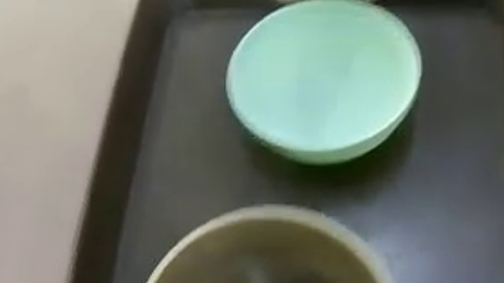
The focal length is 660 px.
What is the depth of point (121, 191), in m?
0.41
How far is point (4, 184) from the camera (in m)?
0.44
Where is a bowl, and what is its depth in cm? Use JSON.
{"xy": [322, 82], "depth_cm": 38.9}
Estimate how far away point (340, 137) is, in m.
0.37
